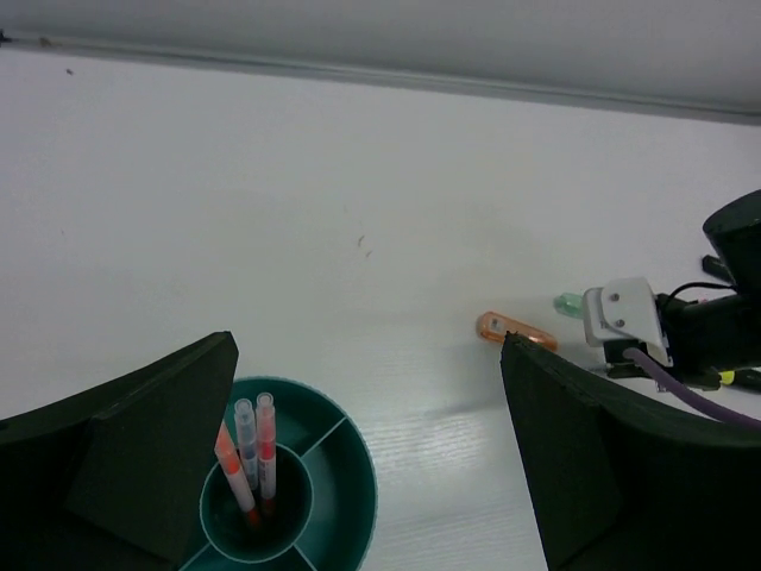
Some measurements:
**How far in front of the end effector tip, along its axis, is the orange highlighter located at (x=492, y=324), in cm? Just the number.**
19

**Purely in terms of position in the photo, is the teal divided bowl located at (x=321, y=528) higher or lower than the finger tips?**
lower

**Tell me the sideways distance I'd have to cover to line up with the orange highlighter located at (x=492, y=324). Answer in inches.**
5 to the right

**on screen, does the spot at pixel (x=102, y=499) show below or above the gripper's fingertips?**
below

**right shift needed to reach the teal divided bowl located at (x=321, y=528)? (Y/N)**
N

